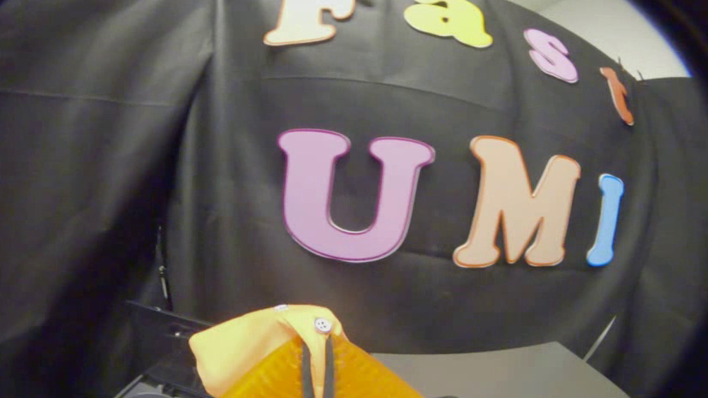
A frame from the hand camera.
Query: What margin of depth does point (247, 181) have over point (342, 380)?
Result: ~49.9cm
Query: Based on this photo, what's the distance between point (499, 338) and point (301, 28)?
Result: ~99.7cm
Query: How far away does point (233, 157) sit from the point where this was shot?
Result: ~57.8cm
